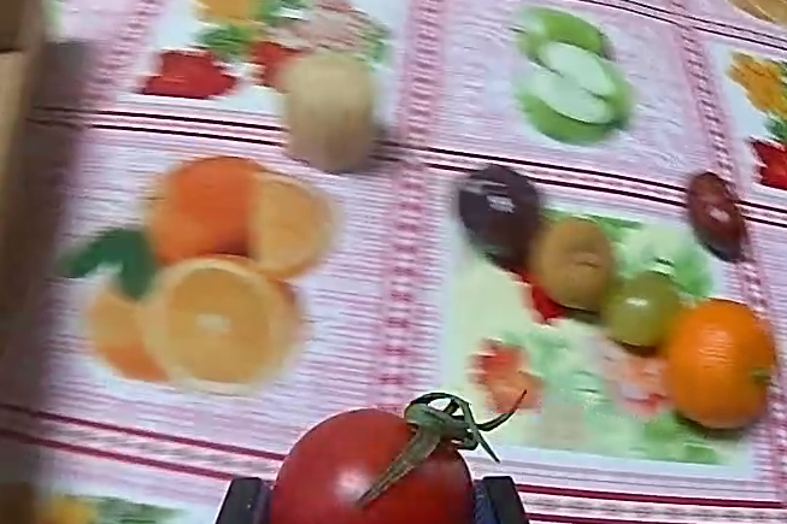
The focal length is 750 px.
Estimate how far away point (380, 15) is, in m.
0.298
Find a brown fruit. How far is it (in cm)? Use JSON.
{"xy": [573, 259], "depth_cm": 20.7}
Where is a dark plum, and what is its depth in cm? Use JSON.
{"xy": [500, 213], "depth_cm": 21.8}
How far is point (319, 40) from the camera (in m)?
0.286
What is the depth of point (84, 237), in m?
0.224
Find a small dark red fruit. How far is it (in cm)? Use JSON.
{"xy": [717, 211], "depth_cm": 23.3}
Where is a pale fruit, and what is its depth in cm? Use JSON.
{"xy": [329, 109], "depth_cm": 22.7}
